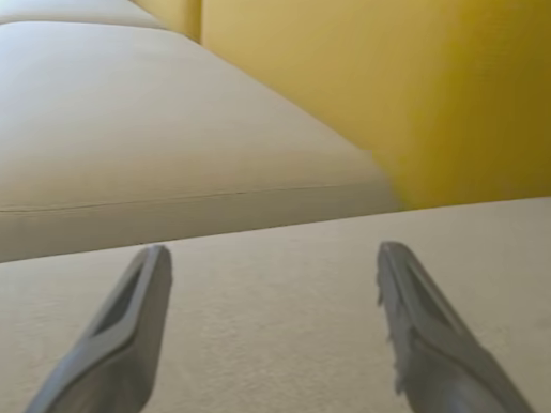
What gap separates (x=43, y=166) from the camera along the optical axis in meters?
0.56

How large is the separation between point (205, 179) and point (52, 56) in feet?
2.00

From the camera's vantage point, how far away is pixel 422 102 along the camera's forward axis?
0.71 metres

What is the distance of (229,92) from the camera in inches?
36.28

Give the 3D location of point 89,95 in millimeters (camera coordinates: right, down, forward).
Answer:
(-281, -168, 791)

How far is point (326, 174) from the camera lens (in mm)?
675

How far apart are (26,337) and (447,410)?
0.27m

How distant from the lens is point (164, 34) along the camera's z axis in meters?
1.42

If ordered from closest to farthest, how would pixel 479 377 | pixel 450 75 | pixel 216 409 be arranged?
1. pixel 479 377
2. pixel 216 409
3. pixel 450 75

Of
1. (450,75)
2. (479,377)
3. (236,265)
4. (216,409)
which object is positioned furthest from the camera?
(450,75)

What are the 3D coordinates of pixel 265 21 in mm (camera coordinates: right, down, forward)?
(-20, -402, 1145)

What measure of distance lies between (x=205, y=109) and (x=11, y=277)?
49.3 centimetres

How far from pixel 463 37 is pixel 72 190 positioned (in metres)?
0.49

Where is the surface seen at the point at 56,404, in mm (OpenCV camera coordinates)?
(-30, 27, 71)

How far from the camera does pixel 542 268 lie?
409 mm

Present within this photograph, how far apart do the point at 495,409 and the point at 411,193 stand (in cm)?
69.2

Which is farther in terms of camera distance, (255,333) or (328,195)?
(328,195)

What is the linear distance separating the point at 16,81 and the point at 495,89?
713 millimetres

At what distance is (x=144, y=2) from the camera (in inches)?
84.70

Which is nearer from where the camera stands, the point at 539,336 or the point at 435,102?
the point at 539,336

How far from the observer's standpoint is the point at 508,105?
667 mm

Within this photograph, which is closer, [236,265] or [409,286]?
[409,286]

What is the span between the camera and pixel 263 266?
0.38 metres
